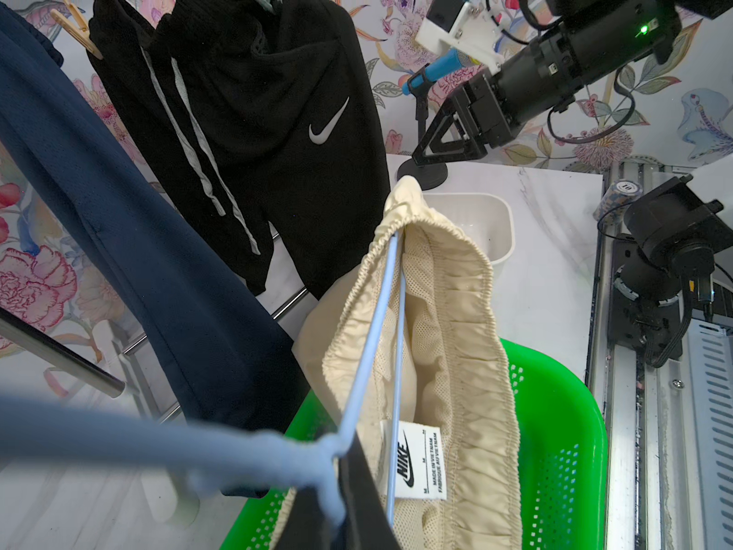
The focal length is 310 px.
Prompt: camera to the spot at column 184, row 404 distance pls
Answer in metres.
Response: Seen from the camera, the spot at column 184, row 404 lies at a depth of 0.264m.

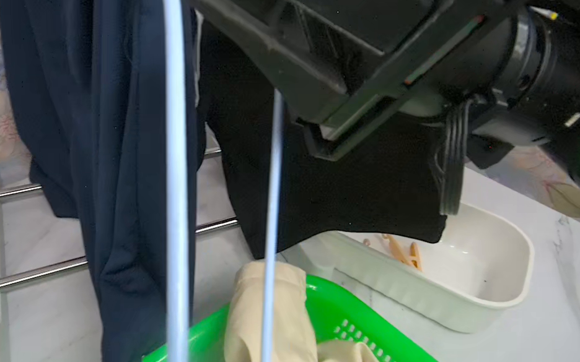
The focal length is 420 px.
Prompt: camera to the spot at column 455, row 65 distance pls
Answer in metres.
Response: Seen from the camera, the spot at column 455, row 65 lies at a depth of 0.174m.

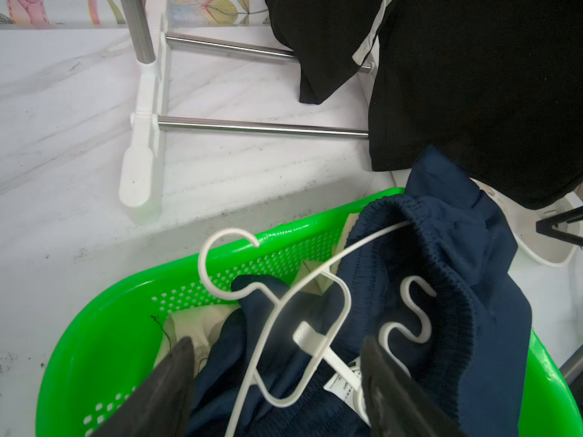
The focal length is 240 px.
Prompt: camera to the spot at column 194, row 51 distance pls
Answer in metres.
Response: Seen from the camera, the spot at column 194, row 51 lies at a depth of 0.405m.

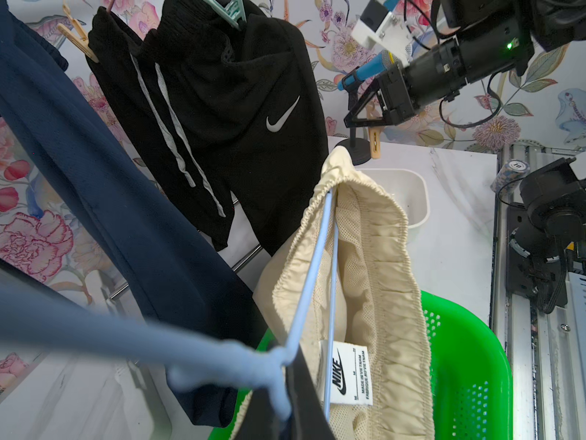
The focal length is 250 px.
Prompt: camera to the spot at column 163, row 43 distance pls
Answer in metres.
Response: Seen from the camera, the spot at column 163, row 43 lies at a depth of 0.286m.

